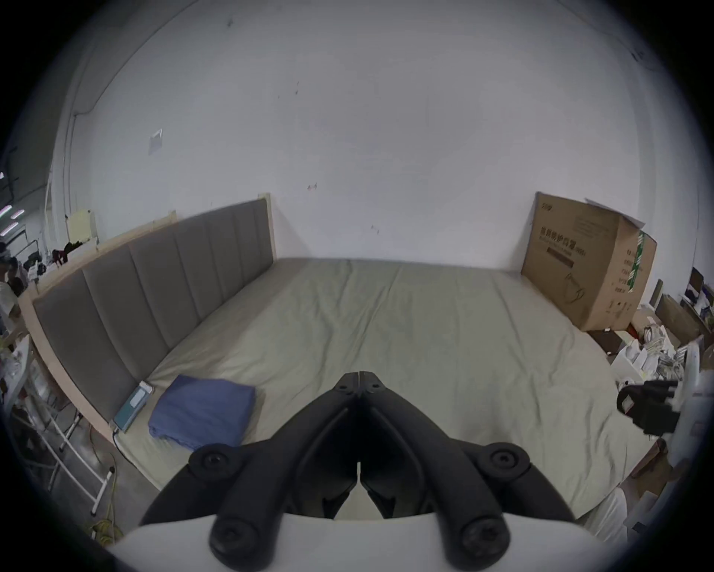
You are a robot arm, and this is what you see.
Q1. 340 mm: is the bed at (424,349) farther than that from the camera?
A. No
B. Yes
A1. B. Yes

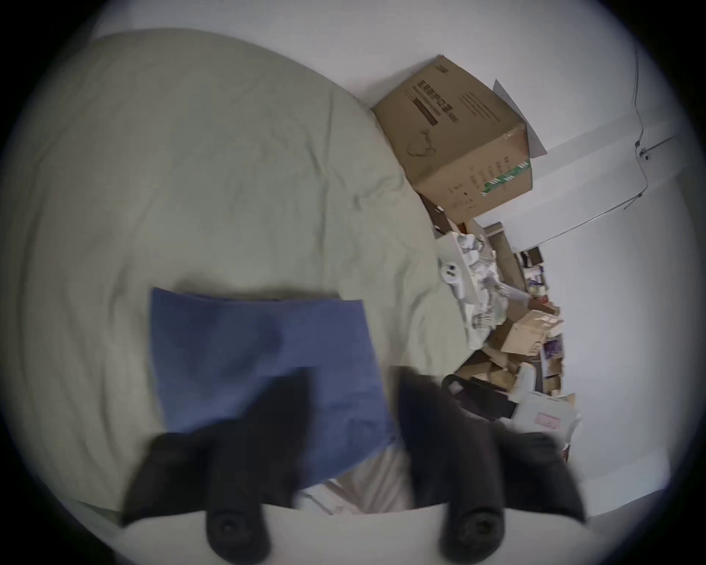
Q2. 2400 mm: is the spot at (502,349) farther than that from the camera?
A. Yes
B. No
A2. B. No

